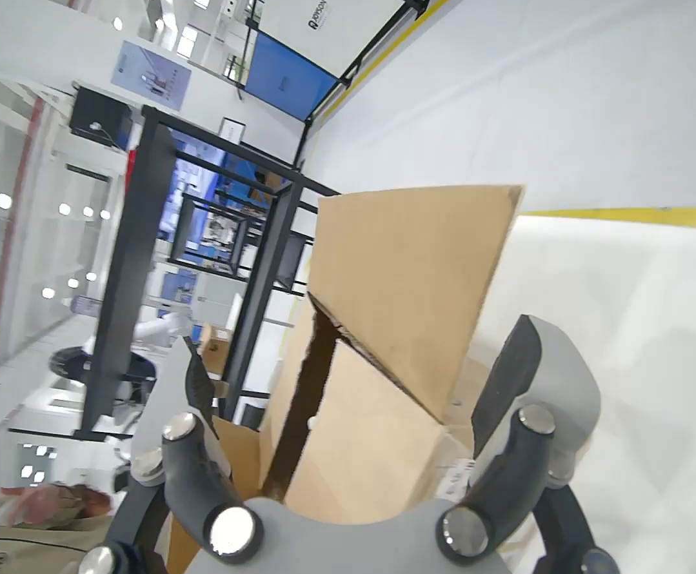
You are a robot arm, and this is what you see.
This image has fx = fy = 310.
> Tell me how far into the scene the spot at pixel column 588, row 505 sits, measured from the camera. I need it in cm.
20 centimeters
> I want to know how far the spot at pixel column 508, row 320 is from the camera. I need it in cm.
31 centimeters
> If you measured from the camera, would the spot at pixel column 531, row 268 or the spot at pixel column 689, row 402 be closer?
the spot at pixel column 689, row 402
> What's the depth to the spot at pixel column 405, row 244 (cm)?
19 centimeters
